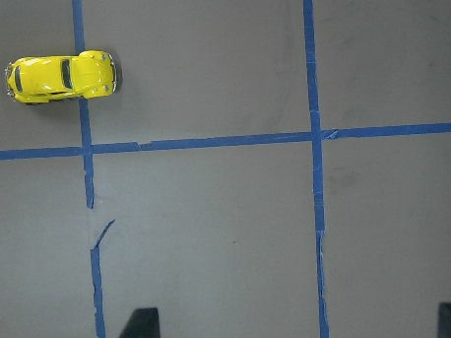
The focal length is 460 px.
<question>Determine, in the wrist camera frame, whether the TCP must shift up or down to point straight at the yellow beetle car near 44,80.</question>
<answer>up</answer>
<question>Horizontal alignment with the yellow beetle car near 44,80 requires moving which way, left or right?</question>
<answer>left</answer>
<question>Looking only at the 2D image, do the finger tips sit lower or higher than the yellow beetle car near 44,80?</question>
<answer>lower</answer>
